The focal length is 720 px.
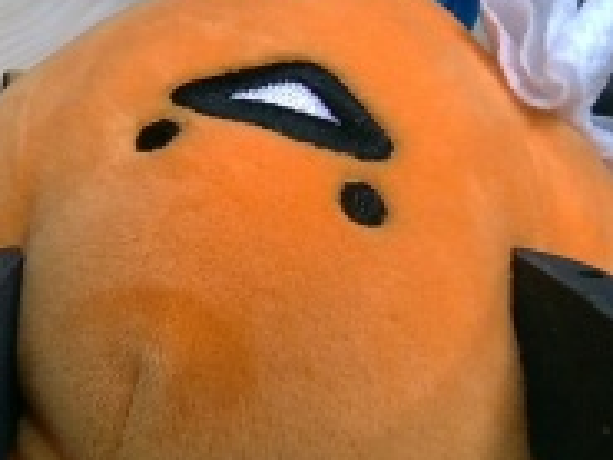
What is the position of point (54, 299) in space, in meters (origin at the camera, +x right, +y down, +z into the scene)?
(-0.028, 0.008, 0.077)

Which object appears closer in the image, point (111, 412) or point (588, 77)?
point (111, 412)

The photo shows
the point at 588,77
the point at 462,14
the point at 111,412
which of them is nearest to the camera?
the point at 111,412

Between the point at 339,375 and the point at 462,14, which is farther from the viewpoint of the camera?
the point at 462,14

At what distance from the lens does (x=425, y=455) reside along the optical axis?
0.074 metres

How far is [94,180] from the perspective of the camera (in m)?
0.079

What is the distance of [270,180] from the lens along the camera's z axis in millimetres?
77

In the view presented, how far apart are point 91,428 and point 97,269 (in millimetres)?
17

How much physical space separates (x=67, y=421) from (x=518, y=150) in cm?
6.6

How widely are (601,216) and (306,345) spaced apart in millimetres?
57

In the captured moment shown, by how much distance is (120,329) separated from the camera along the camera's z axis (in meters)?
0.072

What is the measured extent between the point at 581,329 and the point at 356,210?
0.027 metres

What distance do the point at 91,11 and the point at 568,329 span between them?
0.259 m

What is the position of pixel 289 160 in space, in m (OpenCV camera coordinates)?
(-0.002, -0.008, 0.079)

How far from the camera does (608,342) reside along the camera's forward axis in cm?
7.9

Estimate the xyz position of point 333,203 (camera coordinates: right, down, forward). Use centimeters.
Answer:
(0.3, -0.3, 7.8)

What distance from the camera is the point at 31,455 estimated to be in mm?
79

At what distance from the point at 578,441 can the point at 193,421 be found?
0.140 feet

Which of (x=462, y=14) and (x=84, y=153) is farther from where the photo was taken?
(x=462, y=14)

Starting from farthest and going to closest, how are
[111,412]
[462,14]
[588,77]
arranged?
1. [462,14]
2. [588,77]
3. [111,412]

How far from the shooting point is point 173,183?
75 millimetres

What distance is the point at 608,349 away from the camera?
0.259 feet

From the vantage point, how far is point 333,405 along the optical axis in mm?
71
